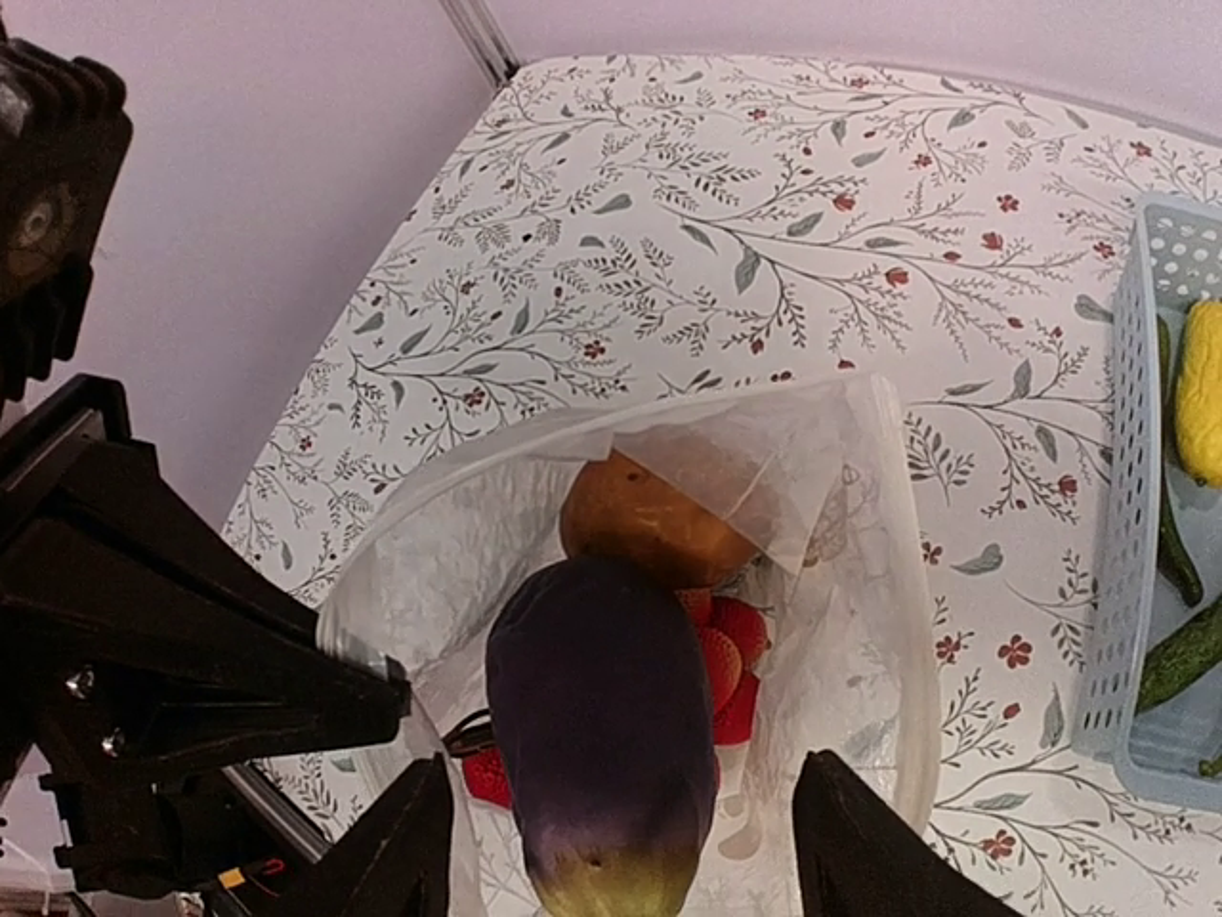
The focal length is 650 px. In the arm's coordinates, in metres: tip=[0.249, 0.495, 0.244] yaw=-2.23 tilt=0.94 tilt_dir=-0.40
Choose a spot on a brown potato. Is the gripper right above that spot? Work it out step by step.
Brown potato: at (621, 511)
Where the gripper would land: (781, 755)
Gap right in the image ≈ -0.036 m
Gap up in the image ≈ 0.091 m
Image right, in the arm's axes = (cos(yaw), sin(yaw)) = (cos(-2.23), sin(-2.23)) = (-0.612, -0.790)
Image up, in the arm's axes = (-sin(yaw), cos(yaw)) = (0.790, -0.612)
Move = gap right × image right + gap up × image up = -0.036 × (-0.612, -0.790) + 0.091 × (0.790, -0.612) = (0.094, -0.027) m
Goal = tip + move = (0.249, 0.495) + (0.094, -0.027) = (0.343, 0.468) m
Distance to move = √(0.094² + (-0.027)²) = 0.098 m
Lined up (within 0.02 m)? 0.098 ≥ 0.02, so no
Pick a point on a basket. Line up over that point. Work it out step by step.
Basket: at (1159, 268)
Where the gripper would land: (781, 755)
Gap right in the image ≈ 0.266 m
Gap up in the image ≈ 0.217 m
Image right, in the arm's axes = (cos(yaw), sin(yaw)) = (cos(-2.23), sin(-2.23)) = (-0.612, -0.790)
Image up, in the arm's axes = (-sin(yaw), cos(yaw)) = (0.790, -0.612)
Move = gap right × image right + gap up × image up = 0.266 × (-0.612, -0.790) + 0.217 × (0.790, -0.612) = (0.009, -0.343) m
Goal = tip + move = (0.249, 0.495) + (0.009, -0.343) = (0.258, 0.152) m
Distance to move = √(0.009² + (-0.343)²) = 0.343 m
Lined up to begin with (within 0.02 m)? 0.343 ≥ 0.02, so no
